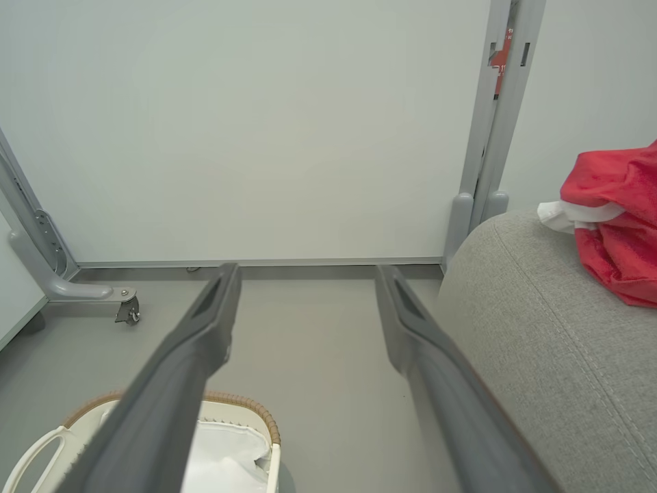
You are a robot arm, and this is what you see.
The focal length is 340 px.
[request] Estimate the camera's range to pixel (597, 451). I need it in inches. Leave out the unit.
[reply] 9
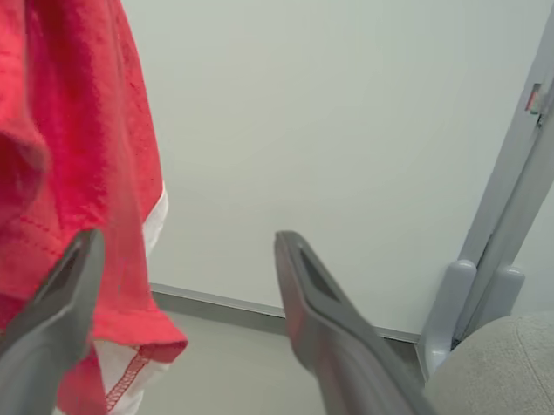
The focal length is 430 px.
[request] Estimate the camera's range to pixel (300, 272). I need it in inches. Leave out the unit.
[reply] 4
